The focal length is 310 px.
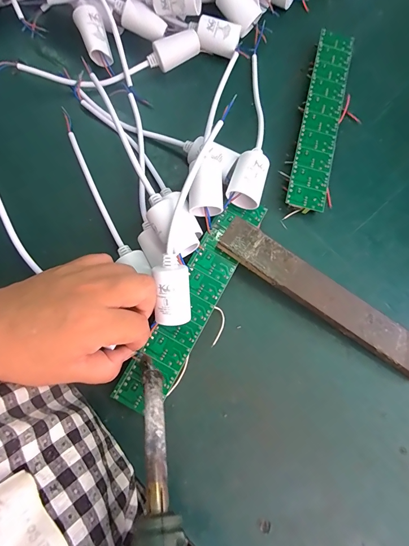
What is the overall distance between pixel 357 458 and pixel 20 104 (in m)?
0.462

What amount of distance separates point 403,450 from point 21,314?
0.312m

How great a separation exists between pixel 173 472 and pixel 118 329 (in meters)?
0.134

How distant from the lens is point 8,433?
0.590 feet

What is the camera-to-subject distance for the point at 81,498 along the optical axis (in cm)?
18.9

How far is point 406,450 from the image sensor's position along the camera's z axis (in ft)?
0.857

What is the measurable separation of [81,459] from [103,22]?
0.380m

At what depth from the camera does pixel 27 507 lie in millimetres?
173

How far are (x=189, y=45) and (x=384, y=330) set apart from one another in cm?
32.1

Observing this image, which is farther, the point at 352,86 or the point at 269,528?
the point at 352,86

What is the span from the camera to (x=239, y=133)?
1.039 feet

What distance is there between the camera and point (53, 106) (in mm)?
325

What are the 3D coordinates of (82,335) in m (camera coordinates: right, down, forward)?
(-0.076, 0.039, 0.197)

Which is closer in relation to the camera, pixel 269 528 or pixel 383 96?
pixel 269 528

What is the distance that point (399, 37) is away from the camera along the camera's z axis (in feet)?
1.147

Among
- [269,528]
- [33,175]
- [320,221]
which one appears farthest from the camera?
[33,175]

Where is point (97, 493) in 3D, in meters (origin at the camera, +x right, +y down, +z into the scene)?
(-0.067, 0.138, 0.197)

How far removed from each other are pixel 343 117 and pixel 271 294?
19.5cm

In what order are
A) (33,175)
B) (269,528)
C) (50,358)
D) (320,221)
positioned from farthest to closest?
(33,175) → (320,221) → (269,528) → (50,358)

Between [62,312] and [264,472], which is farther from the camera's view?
[264,472]

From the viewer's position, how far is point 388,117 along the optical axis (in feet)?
1.075

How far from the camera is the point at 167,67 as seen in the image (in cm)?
32.3

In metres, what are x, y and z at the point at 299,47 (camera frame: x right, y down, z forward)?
(0.104, -0.248, 0.345)
